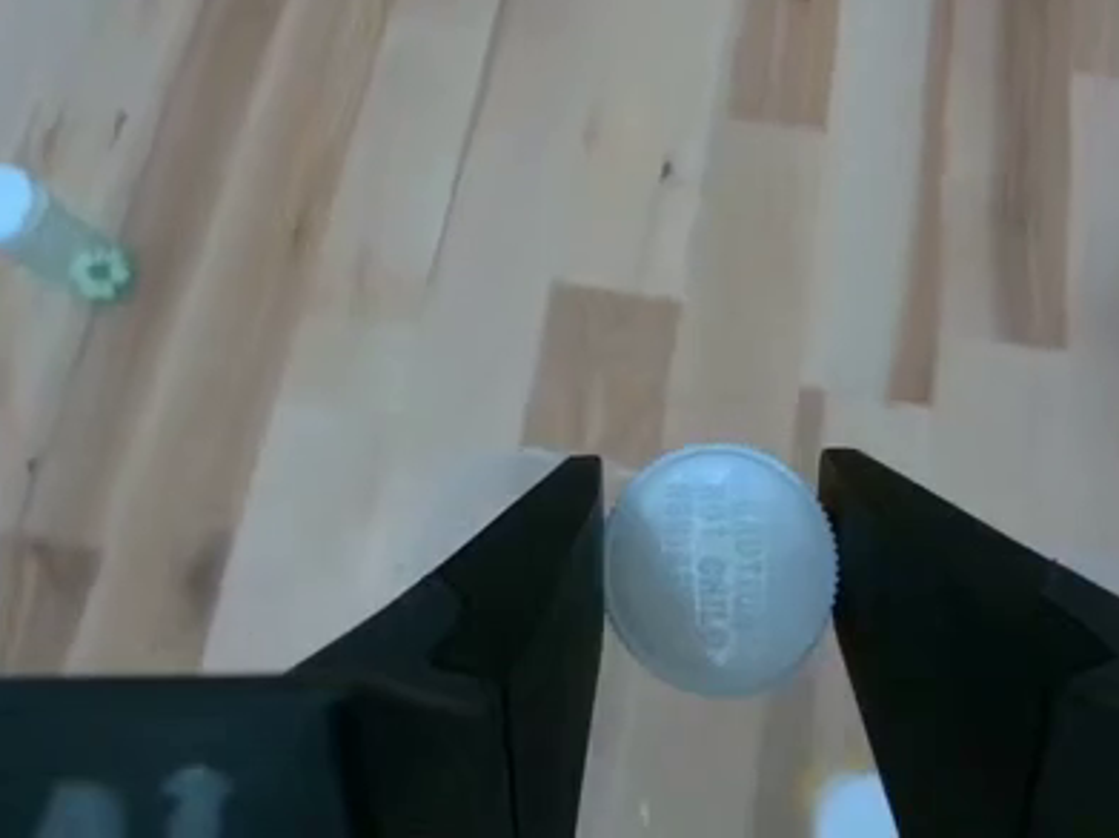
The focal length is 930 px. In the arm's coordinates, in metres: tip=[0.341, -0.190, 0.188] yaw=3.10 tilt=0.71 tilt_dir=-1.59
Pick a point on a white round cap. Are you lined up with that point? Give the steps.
White round cap: pixel (719, 567)
Going straight down, the gripper lands at: (709, 494)
Offset right in the image ≈ -0.001 m
Offset up in the image ≈ -0.010 m
Image right, in the arm's axes = (cos(yaw), sin(yaw)) = (cos(3.10), sin(3.10)) = (-0.999, 0.042)
Image up, in the arm's axes = (-sin(yaw), cos(yaw)) = (-0.042, -0.999)
Move = offset right · image right + offset up · image up = -0.001 · (-0.999, 0.042) + (-0.010) · (-0.042, -0.999) = (0.001, 0.010) m
Goal = tip + move = (0.341, -0.190) + (0.001, 0.010) = (0.342, -0.180) m
Distance to move = √(0.001² + 0.010²) = 0.010 m
Lined up (within 0.02 m)? 0.010 < 0.02, so yes
